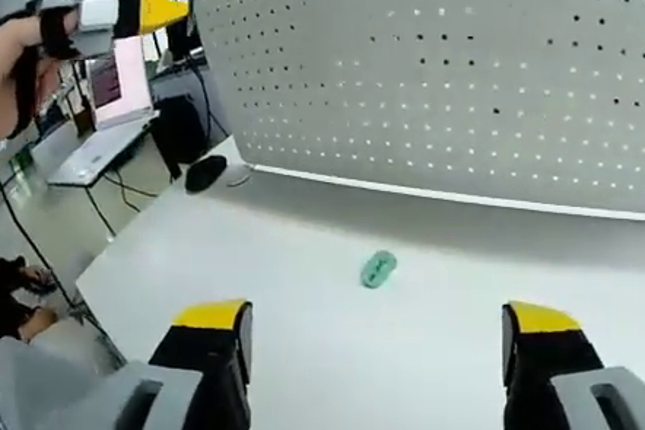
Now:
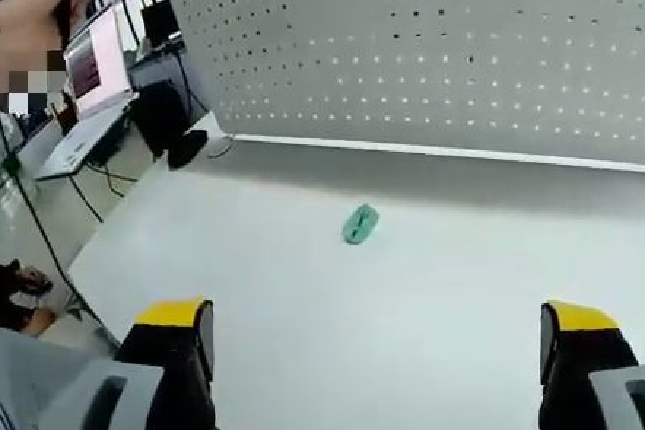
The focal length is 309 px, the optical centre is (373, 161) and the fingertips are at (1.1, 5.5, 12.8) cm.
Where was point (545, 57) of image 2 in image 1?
[565, 110]
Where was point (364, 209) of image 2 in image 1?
[383, 255]
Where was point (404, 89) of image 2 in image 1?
[429, 136]
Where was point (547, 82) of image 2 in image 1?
[569, 134]
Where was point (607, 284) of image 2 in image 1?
[611, 331]
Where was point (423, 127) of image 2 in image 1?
[445, 174]
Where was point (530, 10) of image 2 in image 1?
[553, 63]
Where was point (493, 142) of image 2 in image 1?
[510, 190]
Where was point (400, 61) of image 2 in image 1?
[426, 109]
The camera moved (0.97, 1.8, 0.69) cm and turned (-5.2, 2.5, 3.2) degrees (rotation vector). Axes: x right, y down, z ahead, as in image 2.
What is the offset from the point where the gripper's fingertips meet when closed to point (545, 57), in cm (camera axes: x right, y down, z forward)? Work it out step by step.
Same point in image 1: (565, 110)
Lens distortion: too large to triangulate
Estimated depth: about 26.2 cm
Right of the camera: about 17.1 cm
Down from the camera: about -10.4 cm
From the fingertips = (right, down, depth) - fingertips = (17.1, -10.4, 26.2) - (1.1, 5.5, 12.8) = (16.0, -15.9, 13.4) cm
Between the fingers? no
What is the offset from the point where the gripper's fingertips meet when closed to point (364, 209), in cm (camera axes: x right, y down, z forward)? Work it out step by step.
Same point in image 1: (383, 255)
Lens distortion: too large to triangulate
Estimated depth: about 31.8 cm
Right of the camera = (x - centre x) * depth / focal length = (364 - 373) * 31.8 / 309 = -0.9 cm
Down from the camera = (y - centre y) * depth / focal length = (209 - 161) * 31.8 / 309 = 4.9 cm
From the fingertips = (right, down, depth) - fingertips = (-0.9, 4.9, 31.8) - (1.1, 5.5, 12.8) = (-2.0, -0.6, 19.0) cm
Between the fingers? no
